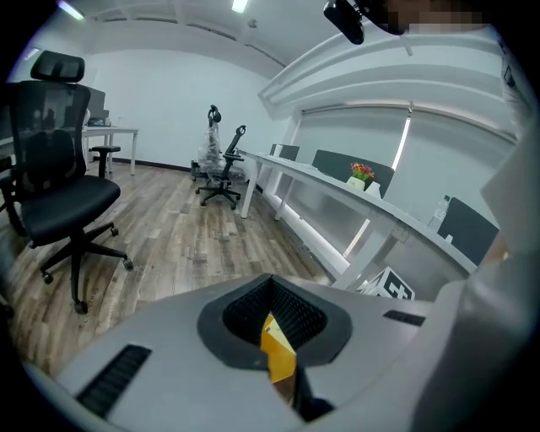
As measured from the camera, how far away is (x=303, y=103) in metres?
1.667

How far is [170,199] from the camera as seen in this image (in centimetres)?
128.6

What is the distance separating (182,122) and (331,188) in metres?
2.929

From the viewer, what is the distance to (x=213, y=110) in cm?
115.9

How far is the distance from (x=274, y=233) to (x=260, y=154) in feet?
2.775

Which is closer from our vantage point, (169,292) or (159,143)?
(169,292)

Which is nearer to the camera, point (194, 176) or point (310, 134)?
point (310, 134)

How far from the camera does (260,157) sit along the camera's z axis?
1.112 metres

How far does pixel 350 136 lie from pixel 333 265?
1.438 meters

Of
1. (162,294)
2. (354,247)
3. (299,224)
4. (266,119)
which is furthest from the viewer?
(266,119)

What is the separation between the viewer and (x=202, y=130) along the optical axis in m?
2.117

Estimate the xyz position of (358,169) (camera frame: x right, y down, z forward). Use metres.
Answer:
(0.585, -0.299, 0.720)

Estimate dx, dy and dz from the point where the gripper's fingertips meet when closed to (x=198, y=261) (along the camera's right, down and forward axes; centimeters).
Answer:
(-48.9, 27.1, 66.0)

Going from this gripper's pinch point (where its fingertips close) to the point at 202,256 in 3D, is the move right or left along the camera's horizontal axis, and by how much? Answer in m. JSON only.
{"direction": "left", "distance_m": 0.483}

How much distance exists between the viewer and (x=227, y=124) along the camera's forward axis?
7.365 feet

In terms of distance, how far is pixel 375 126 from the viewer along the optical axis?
924 mm

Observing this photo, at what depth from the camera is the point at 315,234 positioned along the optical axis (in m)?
1.560

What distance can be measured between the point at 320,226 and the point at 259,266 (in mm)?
974

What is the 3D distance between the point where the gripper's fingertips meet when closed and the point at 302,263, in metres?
1.116

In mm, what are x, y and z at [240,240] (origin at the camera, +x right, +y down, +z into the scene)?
(-270, 236, 1134)

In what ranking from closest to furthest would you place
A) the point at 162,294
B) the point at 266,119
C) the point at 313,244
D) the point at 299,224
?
the point at 162,294, the point at 313,244, the point at 299,224, the point at 266,119

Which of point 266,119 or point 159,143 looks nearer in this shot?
point 159,143

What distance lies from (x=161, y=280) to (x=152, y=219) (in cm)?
66.0

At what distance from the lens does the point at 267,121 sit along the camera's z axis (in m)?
2.527

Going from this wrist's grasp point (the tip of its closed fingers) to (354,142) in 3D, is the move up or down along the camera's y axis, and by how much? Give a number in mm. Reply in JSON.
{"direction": "up", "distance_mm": 858}

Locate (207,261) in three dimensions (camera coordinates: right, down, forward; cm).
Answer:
(-42.6, 33.1, 80.2)

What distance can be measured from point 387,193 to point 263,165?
234.4 centimetres
